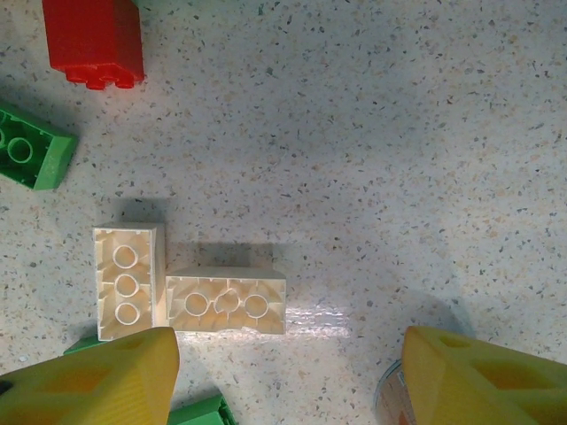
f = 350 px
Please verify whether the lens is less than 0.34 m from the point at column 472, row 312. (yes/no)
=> Yes
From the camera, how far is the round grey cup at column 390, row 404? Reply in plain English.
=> About 0.192 m.
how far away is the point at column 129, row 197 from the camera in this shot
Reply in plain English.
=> Close to 0.201 m.
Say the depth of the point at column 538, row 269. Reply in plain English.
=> That's 0.200 m.
